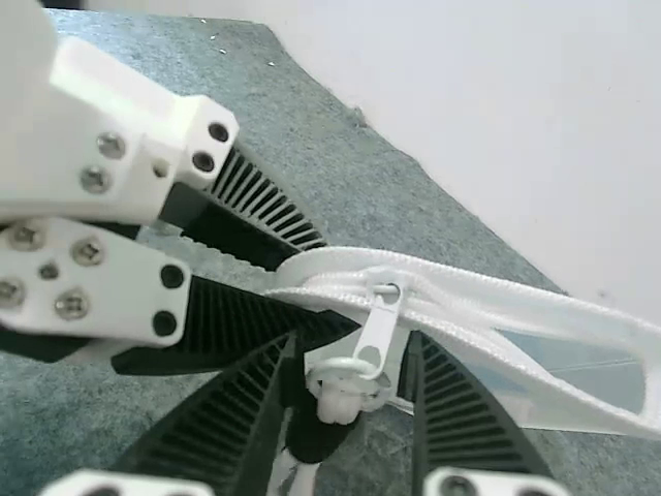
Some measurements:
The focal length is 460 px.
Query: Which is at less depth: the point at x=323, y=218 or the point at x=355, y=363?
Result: point at x=355, y=363
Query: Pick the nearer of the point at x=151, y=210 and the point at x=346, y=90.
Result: point at x=151, y=210
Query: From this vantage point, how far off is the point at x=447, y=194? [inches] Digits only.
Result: 21.4
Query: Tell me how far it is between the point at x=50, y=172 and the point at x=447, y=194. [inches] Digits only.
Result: 19.2
